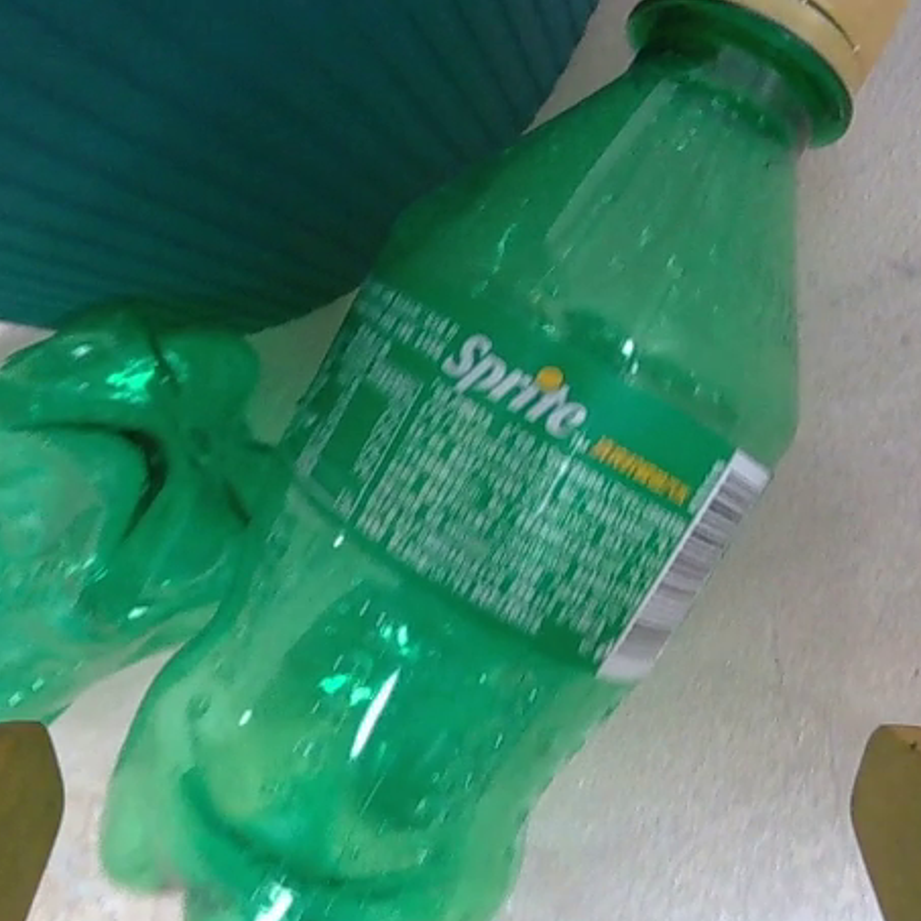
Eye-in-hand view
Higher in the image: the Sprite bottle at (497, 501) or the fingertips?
the Sprite bottle at (497, 501)
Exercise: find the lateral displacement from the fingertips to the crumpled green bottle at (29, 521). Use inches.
left by 2.7in
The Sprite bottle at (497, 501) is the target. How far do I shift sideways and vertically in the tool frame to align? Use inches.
right by 0.2in; up by 1.2in
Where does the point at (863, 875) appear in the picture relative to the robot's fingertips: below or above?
below
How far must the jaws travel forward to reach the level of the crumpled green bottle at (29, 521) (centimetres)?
4.2cm
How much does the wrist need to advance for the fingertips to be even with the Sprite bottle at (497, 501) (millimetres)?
7mm
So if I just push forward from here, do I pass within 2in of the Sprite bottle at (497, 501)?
yes
